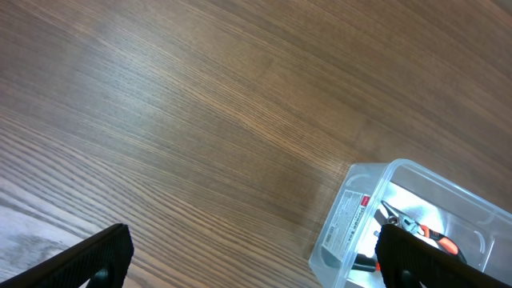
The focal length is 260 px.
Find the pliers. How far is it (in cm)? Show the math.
Location: (445, 242)
Endpoints: (388, 213), (464, 257)
Apparent span = √((464 - 388)² + (257 - 213)²) = 88 px
Real span ≈ 12.8 cm
Distance from the camera = focal length × real span / apparent span = 260 × 12.8 / 88 = 37.8 cm
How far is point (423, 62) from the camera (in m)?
0.40
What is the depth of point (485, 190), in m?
0.42
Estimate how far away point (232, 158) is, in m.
0.34
